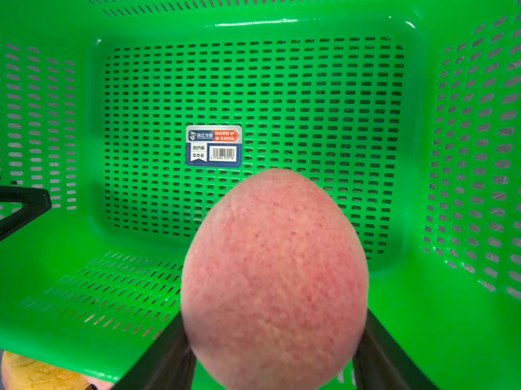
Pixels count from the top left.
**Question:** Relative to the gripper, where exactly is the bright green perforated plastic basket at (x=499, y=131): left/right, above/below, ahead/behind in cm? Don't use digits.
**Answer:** Right: eleven centimetres, up: six centimetres, forward: five centimetres.

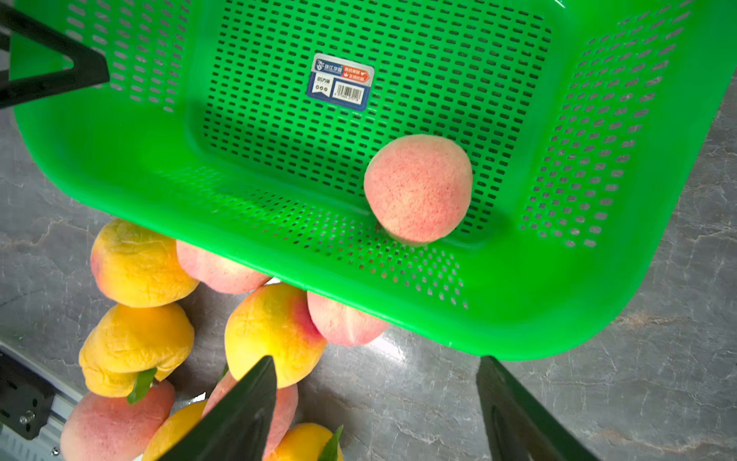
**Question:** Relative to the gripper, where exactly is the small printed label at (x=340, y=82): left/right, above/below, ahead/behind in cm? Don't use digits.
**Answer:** Left: three centimetres, up: nine centimetres, forward: nineteen centimetres.

